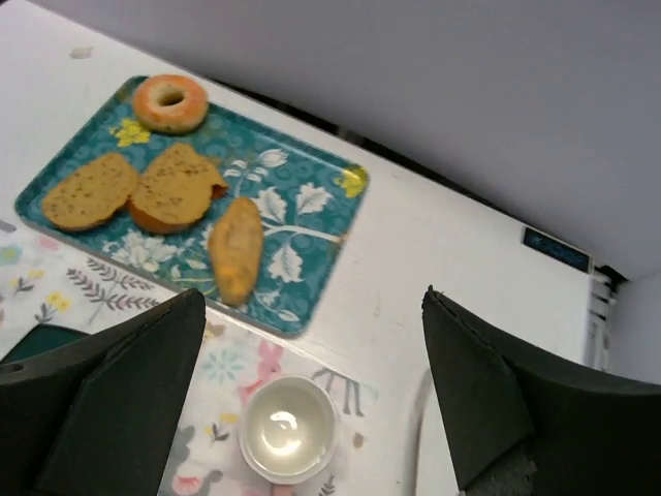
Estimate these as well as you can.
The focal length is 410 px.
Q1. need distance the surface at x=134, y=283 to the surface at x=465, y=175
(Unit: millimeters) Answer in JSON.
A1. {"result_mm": 469}

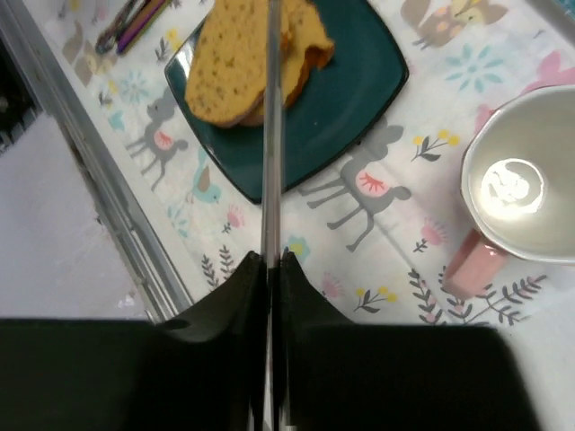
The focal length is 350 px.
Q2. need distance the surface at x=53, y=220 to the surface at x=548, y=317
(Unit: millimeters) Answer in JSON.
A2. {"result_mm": 527}

